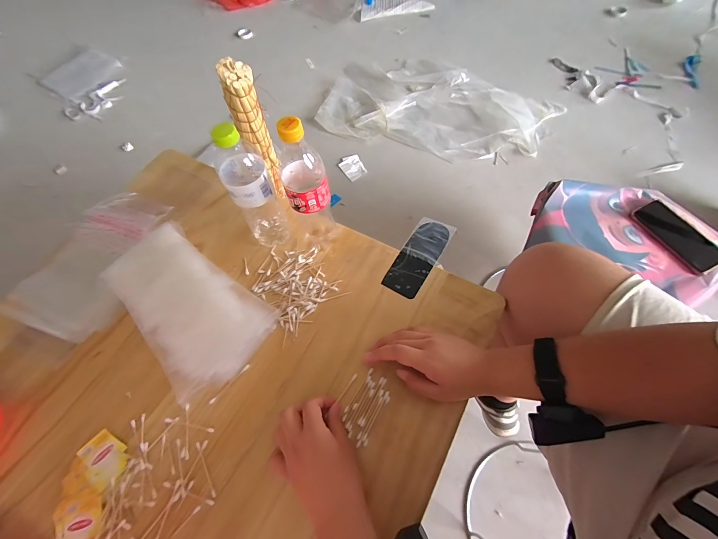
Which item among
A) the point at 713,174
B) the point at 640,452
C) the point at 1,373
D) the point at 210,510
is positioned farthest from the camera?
the point at 713,174

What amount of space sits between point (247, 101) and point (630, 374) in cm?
52.5

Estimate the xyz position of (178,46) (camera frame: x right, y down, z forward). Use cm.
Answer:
(-92.8, -115.0, 163.6)

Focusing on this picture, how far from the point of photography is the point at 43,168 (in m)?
1.333

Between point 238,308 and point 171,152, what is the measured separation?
41.1 centimetres

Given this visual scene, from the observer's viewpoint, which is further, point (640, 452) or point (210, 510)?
point (210, 510)

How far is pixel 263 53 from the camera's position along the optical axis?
159.3cm

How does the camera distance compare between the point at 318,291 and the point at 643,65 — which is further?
the point at 643,65

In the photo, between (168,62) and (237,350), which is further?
(168,62)

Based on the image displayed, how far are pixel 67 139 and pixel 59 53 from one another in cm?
67.7

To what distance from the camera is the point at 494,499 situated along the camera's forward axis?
80.2 cm

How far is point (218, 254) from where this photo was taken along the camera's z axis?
22.32 inches

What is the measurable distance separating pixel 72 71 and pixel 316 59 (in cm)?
122.5

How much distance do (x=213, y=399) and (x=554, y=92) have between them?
1.629 meters

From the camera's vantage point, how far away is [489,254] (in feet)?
3.699

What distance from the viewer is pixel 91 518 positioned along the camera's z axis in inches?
15.57

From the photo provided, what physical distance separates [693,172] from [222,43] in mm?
2104

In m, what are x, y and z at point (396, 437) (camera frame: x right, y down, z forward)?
(0.049, 0.224, 0.425)

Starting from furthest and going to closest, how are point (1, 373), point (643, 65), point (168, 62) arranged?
point (168, 62) > point (643, 65) > point (1, 373)

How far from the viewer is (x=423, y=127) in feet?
4.389

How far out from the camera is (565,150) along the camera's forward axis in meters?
1.229

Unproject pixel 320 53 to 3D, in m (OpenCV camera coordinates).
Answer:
(-0.187, -1.054, 1.550)

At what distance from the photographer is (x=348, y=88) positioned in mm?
1443
